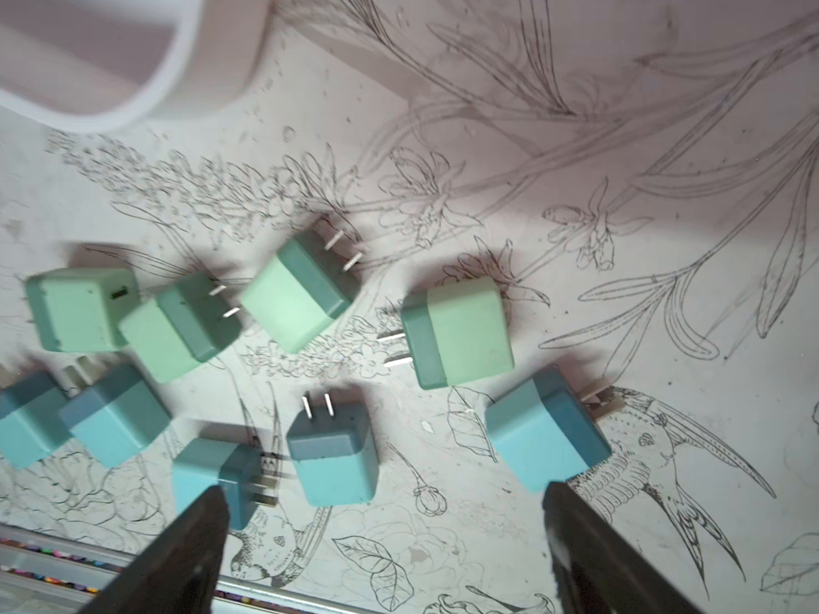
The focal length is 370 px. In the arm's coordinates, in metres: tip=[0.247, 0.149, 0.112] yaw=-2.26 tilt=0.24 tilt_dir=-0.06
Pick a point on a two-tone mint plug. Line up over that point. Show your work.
Two-tone mint plug: pixel (455, 332)
Spot straight below the gripper: (414, 359)
Error right in the picture ≈ 0.018 m
Error up in the picture ≈ 0.014 m
Picture right, in the arm's axes = (cos(yaw), sin(yaw)) = (cos(-2.26), sin(-2.26)) = (-0.636, -0.772)
Picture up, in the arm's axes = (-sin(yaw), cos(yaw)) = (0.772, -0.636)
Move = error right * picture right + error up * picture up = 0.018 * (-0.636, -0.772) + 0.014 * (0.772, -0.636) = (-0.001, -0.023) m
Target = tip + move = (0.247, 0.149) + (-0.001, -0.023) = (0.246, 0.126) m
Length of the move = sqrt((-0.001)^2 + (-0.023)^2) = 0.023 m
Lined up already (within 0.02 m)? 0.023 >= 0.02, so no
